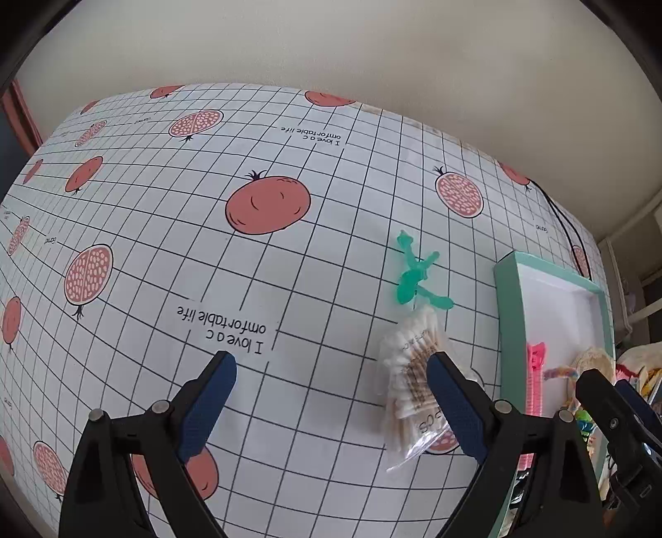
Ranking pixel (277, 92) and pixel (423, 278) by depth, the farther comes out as pixel (277, 92).
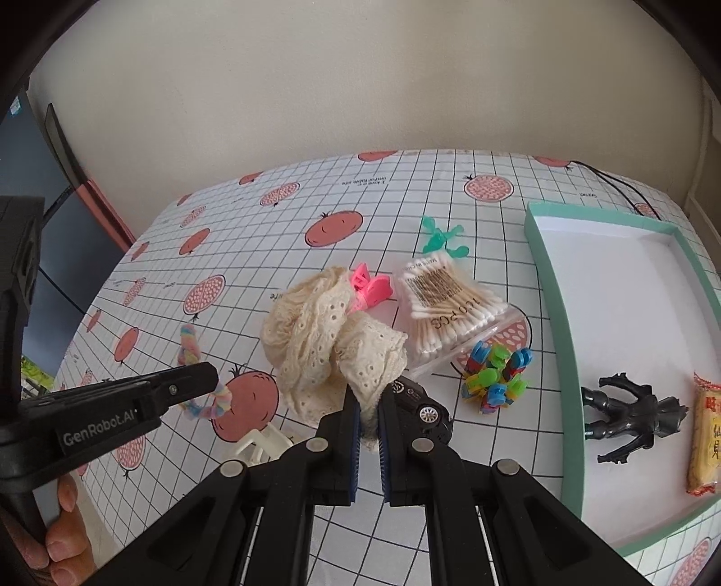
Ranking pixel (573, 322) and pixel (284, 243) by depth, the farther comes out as pixel (284, 243).
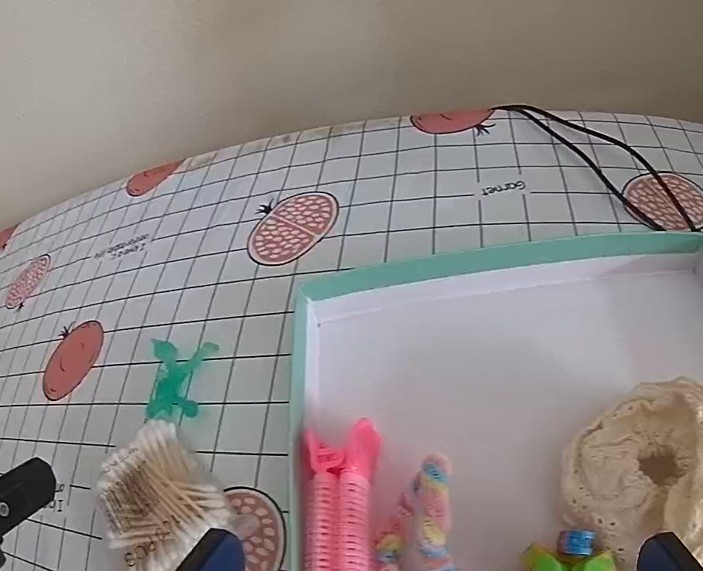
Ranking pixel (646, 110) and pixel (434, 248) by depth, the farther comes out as pixel (646, 110).
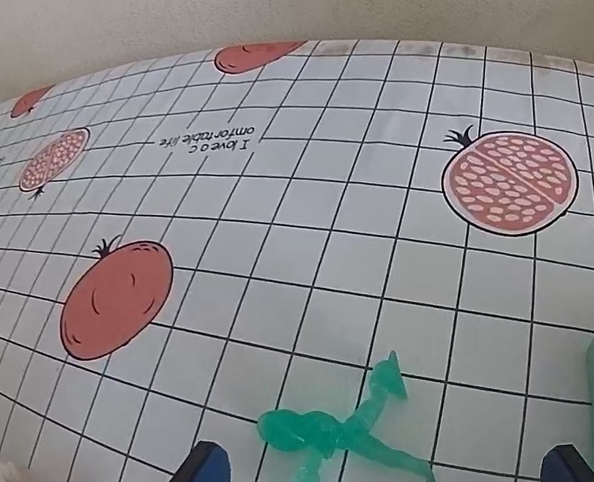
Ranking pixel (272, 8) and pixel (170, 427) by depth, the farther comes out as pixel (272, 8).
